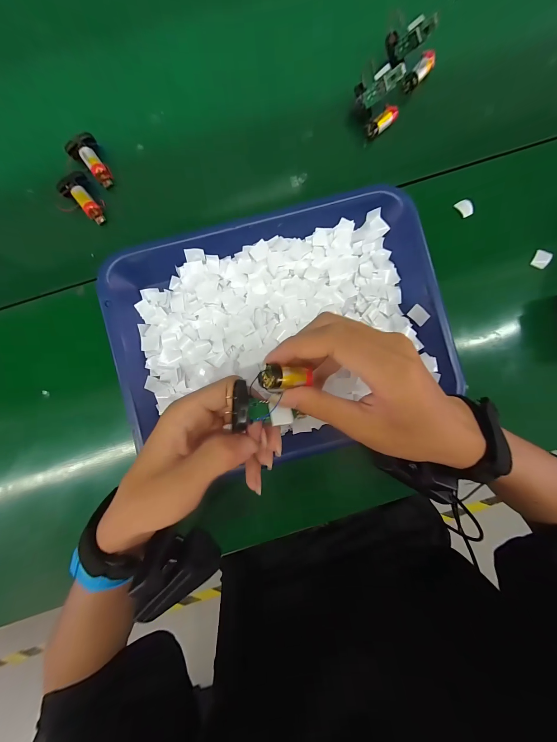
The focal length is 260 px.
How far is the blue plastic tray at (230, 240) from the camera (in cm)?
27.1
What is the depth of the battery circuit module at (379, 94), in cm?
27.8
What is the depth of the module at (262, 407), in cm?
16.3
